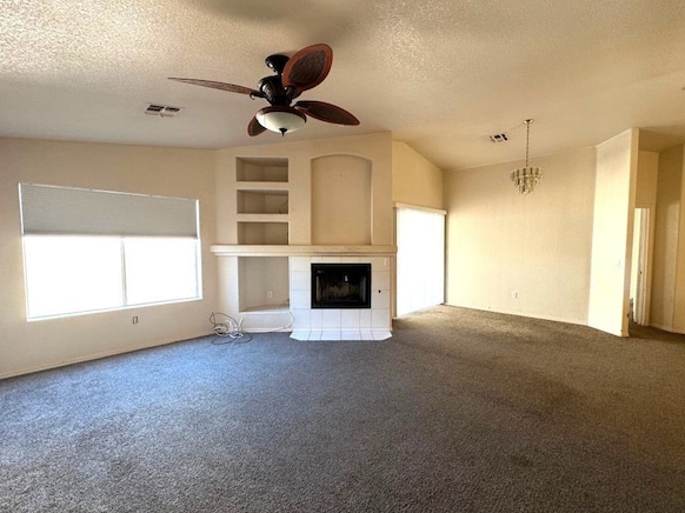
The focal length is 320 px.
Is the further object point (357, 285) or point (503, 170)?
point (503, 170)

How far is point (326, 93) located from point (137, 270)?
3.51 m

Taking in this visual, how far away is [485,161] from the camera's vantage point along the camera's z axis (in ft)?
20.6

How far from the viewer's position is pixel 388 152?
4.88m

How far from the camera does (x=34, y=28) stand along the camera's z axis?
81.7 inches

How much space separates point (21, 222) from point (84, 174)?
2.74ft

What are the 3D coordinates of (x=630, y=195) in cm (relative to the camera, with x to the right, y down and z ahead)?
(408, -85, 445)

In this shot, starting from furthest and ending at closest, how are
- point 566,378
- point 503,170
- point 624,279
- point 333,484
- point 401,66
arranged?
point 503,170 → point 624,279 → point 566,378 → point 401,66 → point 333,484

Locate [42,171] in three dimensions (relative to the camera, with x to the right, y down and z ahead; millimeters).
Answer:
(-3476, -990, 3932)

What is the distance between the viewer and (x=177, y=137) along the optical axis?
14.0ft

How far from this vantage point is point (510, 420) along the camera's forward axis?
2.50m

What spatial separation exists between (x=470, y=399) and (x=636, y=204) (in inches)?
188

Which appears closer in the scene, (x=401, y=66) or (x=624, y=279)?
(x=401, y=66)

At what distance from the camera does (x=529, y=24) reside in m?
2.13

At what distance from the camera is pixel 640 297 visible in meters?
5.31

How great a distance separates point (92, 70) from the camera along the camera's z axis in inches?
101

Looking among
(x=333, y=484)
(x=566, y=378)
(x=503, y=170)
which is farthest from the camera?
(x=503, y=170)

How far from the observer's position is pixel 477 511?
65.7 inches

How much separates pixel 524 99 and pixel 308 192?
3.01 meters

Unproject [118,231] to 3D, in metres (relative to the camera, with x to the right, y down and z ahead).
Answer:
(-2.95, -0.33, 4.41)

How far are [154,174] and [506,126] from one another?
4.88 m

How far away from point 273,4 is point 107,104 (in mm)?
2176
